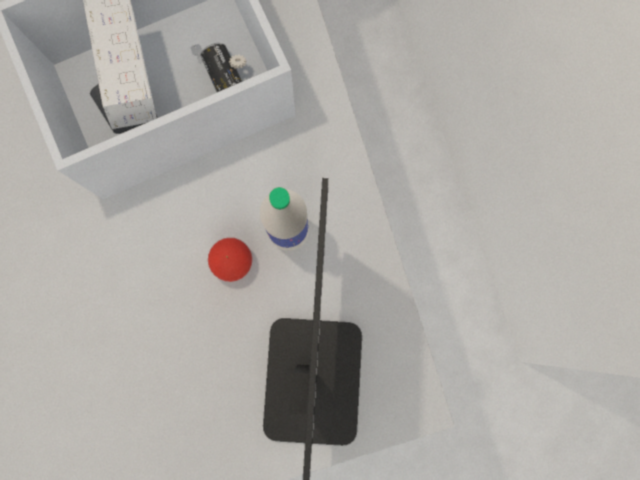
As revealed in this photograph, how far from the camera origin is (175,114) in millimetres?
1039

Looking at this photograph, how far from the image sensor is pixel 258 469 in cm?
117.3

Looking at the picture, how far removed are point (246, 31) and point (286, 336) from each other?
1.965ft

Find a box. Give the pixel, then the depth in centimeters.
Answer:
(119, 62), 106.5 centimeters

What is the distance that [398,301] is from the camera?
1.218m

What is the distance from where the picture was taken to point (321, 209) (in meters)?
0.764

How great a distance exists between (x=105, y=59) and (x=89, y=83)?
9.12 inches

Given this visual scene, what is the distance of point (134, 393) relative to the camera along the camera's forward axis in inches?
46.91

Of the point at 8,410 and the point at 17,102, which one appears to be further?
the point at 17,102

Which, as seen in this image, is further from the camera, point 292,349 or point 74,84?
point 74,84

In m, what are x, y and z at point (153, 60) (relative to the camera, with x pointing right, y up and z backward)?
(-0.325, 0.350, -1.280)

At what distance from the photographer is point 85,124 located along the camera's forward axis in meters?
1.261

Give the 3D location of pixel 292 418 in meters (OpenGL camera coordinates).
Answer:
(-0.049, -0.320, -1.177)

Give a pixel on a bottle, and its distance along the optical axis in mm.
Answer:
(285, 218), 1006 mm

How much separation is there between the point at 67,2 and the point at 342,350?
771mm

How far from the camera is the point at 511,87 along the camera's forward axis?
4.474 feet

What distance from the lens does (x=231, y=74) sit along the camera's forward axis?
48.20 inches

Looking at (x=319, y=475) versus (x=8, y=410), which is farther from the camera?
(x=319, y=475)

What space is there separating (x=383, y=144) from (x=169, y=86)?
838 mm
